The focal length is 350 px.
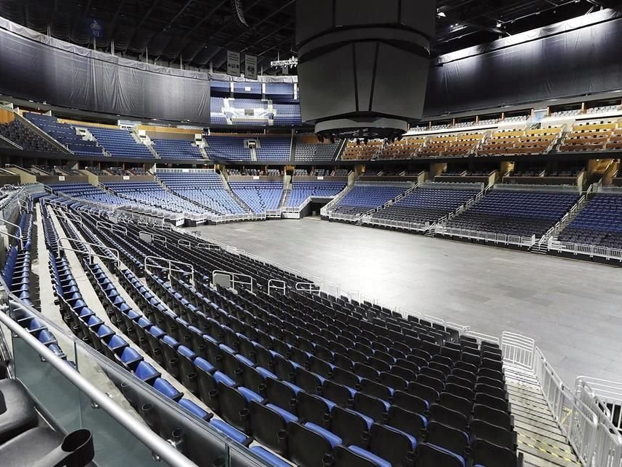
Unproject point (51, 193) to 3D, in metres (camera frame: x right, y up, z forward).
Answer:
(-18.31, 2.85, 23.94)

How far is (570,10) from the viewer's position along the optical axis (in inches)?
865

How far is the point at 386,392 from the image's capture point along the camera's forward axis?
16.4ft

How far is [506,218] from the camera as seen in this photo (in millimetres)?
23788

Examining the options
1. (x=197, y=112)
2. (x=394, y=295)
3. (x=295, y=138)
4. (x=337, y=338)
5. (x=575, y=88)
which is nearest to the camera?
(x=337, y=338)

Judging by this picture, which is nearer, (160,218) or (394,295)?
(394,295)

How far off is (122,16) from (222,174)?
23095 millimetres

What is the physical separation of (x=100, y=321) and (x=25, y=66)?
31.2 metres

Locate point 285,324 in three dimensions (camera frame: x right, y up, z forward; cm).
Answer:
(-56, -198, 754)

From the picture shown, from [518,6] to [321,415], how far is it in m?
24.1

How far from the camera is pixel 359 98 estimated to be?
26.5 ft

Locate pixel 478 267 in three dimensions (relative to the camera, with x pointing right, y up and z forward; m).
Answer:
(7.87, -1.60, 16.52)

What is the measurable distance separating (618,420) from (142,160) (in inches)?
1474

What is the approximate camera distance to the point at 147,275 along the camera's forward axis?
31.8 feet

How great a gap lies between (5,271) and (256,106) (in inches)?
1648

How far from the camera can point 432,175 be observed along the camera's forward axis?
34337mm

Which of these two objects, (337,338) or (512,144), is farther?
(512,144)

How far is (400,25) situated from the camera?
7647 mm

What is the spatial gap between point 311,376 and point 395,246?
17465 mm

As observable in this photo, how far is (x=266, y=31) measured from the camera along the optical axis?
18507 mm

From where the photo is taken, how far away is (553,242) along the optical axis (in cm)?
1954

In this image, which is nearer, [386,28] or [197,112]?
[386,28]

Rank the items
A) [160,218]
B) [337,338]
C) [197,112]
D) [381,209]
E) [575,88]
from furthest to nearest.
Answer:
[197,112] → [381,209] → [160,218] → [575,88] → [337,338]
